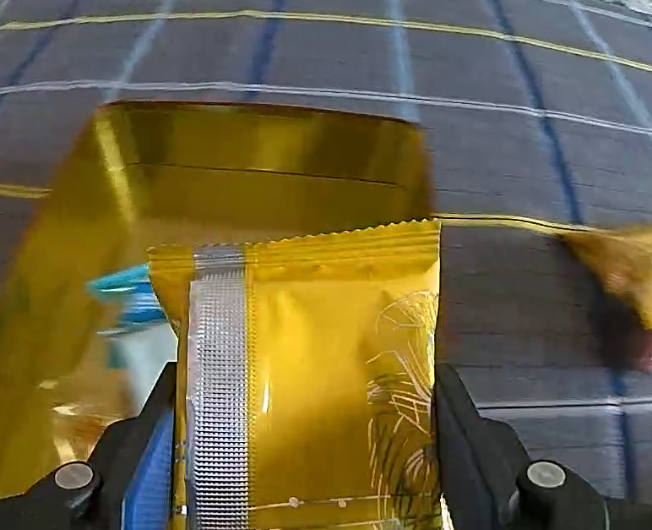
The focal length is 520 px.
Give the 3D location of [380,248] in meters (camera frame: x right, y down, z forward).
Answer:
(0.013, -0.004, 0.123)

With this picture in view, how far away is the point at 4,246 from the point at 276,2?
1.035 ft

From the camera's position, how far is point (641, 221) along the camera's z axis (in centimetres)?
29.1

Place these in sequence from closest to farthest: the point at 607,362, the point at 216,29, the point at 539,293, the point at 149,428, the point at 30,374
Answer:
the point at 149,428
the point at 30,374
the point at 607,362
the point at 539,293
the point at 216,29

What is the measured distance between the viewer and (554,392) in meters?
0.223

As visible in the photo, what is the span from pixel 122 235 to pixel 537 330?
22.3cm

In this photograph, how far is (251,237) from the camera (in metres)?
0.271

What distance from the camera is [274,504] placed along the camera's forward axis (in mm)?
96

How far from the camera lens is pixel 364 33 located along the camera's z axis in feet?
1.300

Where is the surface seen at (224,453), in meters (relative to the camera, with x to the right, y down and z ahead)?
(-0.020, 0.038, 0.098)

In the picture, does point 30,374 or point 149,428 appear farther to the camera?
point 30,374

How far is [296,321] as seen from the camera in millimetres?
113

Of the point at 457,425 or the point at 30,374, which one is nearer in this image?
the point at 457,425

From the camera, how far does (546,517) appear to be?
0.069m

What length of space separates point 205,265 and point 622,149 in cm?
33.5

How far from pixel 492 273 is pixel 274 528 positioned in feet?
0.655

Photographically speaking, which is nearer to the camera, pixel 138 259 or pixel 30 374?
pixel 30 374

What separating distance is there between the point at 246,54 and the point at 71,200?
19.7 centimetres

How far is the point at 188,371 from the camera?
0.341 ft

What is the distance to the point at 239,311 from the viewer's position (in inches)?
4.39

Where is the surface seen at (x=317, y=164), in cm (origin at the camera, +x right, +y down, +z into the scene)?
(-0.4, -5.5, 28.2)

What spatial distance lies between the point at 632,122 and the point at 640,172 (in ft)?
0.204

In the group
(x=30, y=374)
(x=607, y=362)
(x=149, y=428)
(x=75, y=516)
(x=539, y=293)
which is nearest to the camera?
(x=75, y=516)
